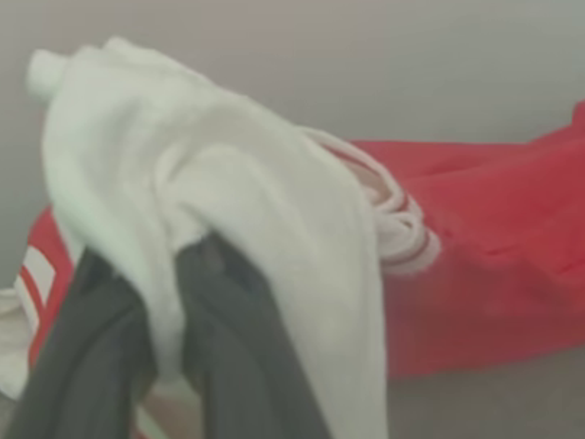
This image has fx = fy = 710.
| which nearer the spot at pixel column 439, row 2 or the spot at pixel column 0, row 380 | The spot at pixel column 0, row 380 |
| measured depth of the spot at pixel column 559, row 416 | 267 mm |
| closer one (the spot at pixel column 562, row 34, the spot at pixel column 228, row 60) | The spot at pixel column 228, row 60 |
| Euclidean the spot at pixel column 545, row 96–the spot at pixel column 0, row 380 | 420 mm |
